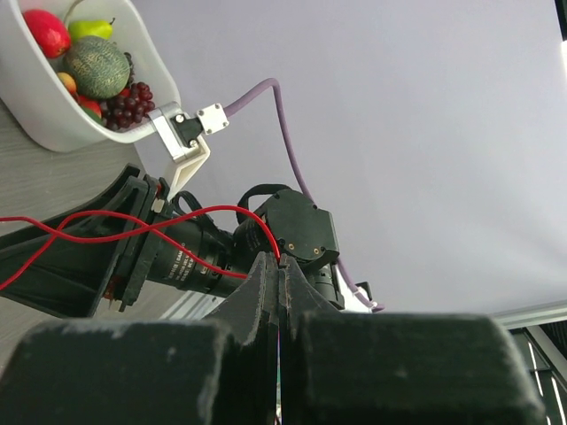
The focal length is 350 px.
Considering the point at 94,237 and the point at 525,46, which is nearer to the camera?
the point at 94,237

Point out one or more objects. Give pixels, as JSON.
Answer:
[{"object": "thin red cable", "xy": [106, 233]}]

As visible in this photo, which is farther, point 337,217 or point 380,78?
point 337,217

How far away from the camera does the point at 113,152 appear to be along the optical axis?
77.3 centimetres

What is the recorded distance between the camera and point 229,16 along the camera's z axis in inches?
30.41

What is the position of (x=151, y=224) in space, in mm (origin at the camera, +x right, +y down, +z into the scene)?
(-91, 7, 237)

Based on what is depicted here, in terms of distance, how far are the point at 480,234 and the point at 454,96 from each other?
0.300 metres

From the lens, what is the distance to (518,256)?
74.8 centimetres

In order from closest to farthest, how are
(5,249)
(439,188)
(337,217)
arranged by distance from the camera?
(5,249) < (439,188) < (337,217)

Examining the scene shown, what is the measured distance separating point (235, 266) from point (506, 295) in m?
0.747

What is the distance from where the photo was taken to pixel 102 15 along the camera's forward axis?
0.722 m

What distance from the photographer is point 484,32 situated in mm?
661

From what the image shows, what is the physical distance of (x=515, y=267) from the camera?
29.75 inches

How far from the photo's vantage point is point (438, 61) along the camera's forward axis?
69.2 centimetres

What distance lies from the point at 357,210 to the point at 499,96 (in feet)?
1.196

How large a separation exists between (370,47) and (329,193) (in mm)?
323

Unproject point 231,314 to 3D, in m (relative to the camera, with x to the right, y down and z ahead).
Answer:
(-0.012, 0.023, 0.079)

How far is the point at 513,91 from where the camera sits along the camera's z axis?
674mm
